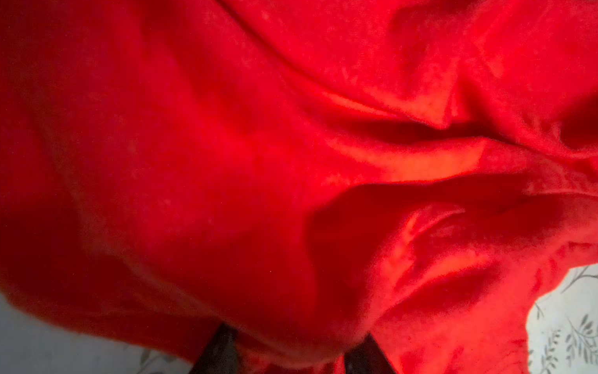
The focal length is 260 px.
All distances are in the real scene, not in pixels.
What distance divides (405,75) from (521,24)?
0.233 feet

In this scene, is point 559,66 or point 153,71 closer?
point 153,71

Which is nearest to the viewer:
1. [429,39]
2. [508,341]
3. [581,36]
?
[429,39]

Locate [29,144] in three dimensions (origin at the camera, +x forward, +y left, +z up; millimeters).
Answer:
(69, 74, 11)

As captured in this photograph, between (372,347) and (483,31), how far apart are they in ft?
0.381

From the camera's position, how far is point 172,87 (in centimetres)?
7.5

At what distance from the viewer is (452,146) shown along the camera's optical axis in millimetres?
111

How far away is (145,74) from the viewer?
72 mm

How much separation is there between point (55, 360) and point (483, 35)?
0.185 meters

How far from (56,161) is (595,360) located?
33.5 cm

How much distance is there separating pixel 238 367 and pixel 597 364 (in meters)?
0.276

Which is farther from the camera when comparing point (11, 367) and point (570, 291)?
point (570, 291)

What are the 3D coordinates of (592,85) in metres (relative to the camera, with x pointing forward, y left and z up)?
(0.137, -0.148, 0.048)

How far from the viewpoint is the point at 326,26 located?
0.082 metres

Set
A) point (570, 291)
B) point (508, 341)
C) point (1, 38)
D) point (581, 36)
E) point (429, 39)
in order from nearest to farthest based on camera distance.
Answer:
1. point (1, 38)
2. point (429, 39)
3. point (581, 36)
4. point (508, 341)
5. point (570, 291)

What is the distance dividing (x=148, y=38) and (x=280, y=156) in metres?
0.050

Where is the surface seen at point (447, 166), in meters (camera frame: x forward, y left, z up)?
(0.113, -0.062, 0.008)

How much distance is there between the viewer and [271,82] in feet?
0.264

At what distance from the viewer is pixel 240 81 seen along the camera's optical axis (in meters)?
0.078

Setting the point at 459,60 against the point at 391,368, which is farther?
the point at 459,60

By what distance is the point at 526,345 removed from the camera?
16.0 cm

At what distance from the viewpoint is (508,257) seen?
120 millimetres

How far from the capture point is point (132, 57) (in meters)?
0.071
